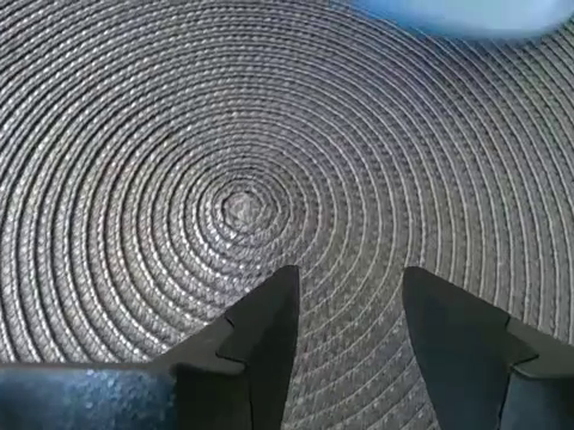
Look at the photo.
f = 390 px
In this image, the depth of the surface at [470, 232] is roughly 14 centimetres.
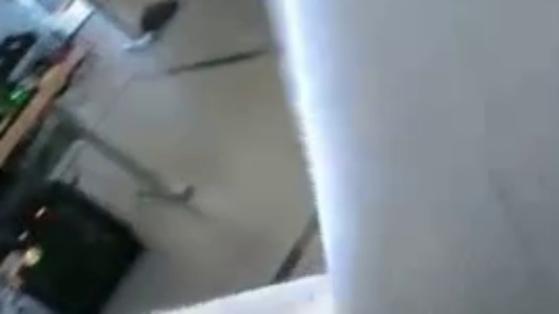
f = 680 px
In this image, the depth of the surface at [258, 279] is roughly 226 centimetres.
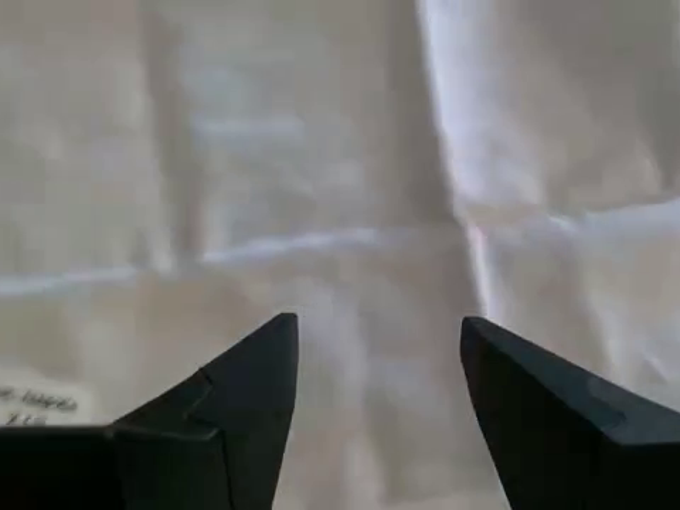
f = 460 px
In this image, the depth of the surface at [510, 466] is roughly 8 centimetres.
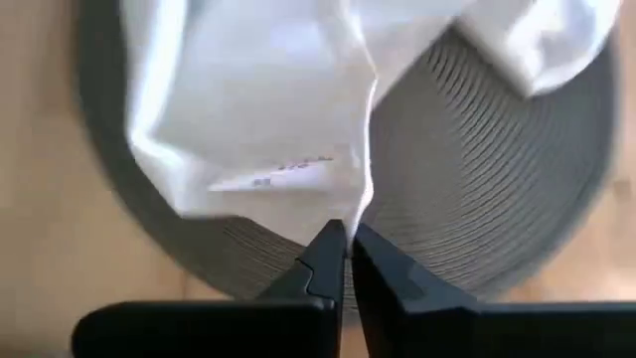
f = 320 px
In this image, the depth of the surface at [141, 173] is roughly 18 centimetres.
